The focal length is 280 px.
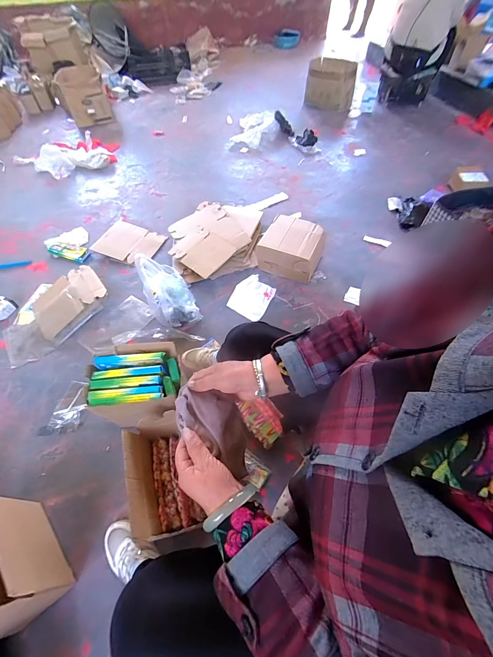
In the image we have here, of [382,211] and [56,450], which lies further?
[382,211]

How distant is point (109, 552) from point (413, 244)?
5.038 ft

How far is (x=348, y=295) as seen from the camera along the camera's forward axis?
45.50 inches

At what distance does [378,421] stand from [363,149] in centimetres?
221.5

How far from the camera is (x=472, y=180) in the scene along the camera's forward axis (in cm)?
150.3

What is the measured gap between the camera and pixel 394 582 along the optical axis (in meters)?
0.188

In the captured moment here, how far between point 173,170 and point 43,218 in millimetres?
832

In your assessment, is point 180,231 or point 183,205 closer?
point 180,231

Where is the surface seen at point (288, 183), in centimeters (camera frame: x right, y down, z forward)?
(25.4, -88.5, 170.0)

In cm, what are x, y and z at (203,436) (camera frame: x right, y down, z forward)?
(-6.2, 15.4, 39.7)

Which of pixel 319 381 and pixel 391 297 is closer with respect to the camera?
pixel 319 381

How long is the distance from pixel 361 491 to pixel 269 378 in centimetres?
19.8

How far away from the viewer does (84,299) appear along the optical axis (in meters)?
1.091

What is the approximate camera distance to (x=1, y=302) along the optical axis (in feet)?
3.784

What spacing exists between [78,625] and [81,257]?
1.326 metres

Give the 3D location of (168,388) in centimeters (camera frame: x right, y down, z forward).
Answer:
(-20.8, 16.1, 74.9)

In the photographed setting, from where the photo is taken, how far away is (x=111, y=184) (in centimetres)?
183.6

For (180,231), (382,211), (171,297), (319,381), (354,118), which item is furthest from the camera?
(354,118)

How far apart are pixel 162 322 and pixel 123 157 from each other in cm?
168.3

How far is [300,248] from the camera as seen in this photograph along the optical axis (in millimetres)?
1135

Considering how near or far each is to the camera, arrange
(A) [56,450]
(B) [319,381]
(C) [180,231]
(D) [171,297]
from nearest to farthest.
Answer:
(B) [319,381] < (A) [56,450] < (D) [171,297] < (C) [180,231]

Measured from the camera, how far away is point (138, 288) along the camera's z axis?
1.232 metres

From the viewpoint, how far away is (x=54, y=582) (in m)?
0.603
